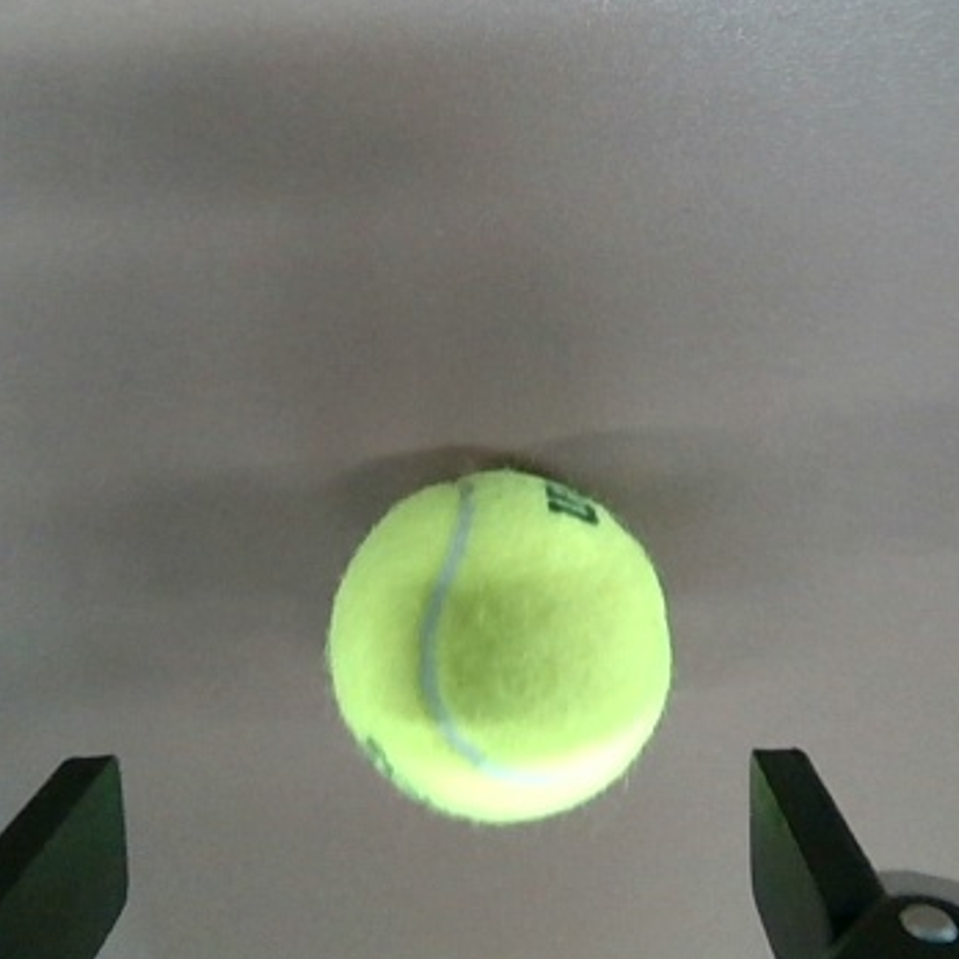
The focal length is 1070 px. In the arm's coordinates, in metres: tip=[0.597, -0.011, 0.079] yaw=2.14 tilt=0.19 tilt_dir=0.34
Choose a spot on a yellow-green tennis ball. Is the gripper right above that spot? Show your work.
Yellow-green tennis ball: at (497, 621)
Going straight down, the gripper lands at: (450, 686)
Gap right in the image ~ 0.009 m
Gap up in the image ~ 0.010 m
Image right, in the arm's axes = (cos(yaw), sin(yaw)) = (cos(2.14), sin(2.14)) = (-0.539, 0.842)
Image up, in the arm's axes = (-sin(yaw), cos(yaw)) = (-0.842, -0.539)
Move = gap right * image right + gap up * image up = 0.009 * (-0.539, 0.842) + 0.010 * (-0.842, -0.539) = (-0.013, 0.002) m
Target = tip + move = (0.597, -0.011) + (-0.013, 0.002) = (0.584, -0.009) m
Length of the move = sqrt((-0.013)**2 + 0.002**2) = 0.013 m
Lined up (within 0.02 m)? 0.013 < 0.02, so yes
